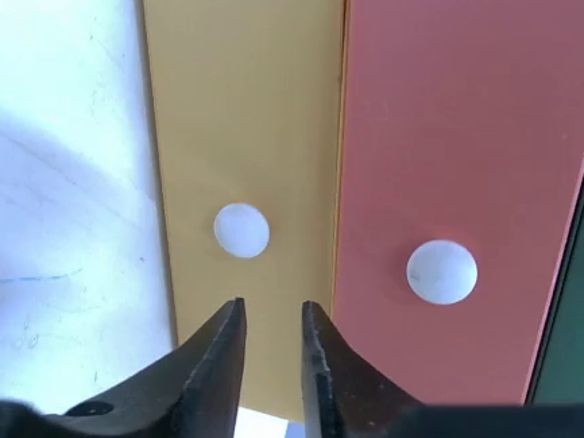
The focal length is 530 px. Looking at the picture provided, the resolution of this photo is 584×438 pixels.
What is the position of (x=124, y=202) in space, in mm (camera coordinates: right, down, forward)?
(-61, -6, 192)

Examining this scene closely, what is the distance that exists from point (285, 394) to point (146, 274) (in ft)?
0.254

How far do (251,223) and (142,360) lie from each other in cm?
8.0

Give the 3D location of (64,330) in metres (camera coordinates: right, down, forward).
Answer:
(-0.075, 0.037, 0.170)

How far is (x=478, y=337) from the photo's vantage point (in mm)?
173

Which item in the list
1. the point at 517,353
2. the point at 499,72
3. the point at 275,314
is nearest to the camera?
the point at 499,72

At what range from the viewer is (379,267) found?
176 mm

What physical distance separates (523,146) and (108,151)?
131mm

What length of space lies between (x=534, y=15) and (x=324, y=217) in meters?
0.086

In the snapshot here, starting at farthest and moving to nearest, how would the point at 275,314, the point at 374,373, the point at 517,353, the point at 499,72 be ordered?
the point at 275,314 → the point at 517,353 → the point at 499,72 → the point at 374,373

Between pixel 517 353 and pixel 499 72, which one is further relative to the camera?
pixel 517 353

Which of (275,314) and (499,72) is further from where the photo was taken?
(275,314)

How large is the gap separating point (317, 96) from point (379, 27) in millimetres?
29

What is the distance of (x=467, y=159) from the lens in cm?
15.4

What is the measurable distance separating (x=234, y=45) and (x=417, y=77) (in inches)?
2.39

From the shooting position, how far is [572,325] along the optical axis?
0.552 ft

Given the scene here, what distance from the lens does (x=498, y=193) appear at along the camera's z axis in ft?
0.505

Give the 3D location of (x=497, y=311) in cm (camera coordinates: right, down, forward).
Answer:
(6.6, 3.0, 16.7)

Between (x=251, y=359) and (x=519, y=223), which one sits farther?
(x=251, y=359)

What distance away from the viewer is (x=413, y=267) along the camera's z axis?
16.4cm

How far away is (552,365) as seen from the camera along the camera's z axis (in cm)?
17.6

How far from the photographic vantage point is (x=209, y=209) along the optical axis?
0.202 m

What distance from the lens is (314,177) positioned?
0.180 metres
